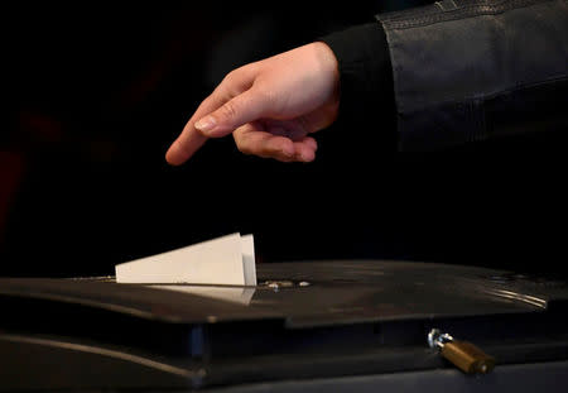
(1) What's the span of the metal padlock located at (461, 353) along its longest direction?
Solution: Around 5.5 cm.
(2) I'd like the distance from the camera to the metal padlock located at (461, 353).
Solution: Around 101.7 cm.
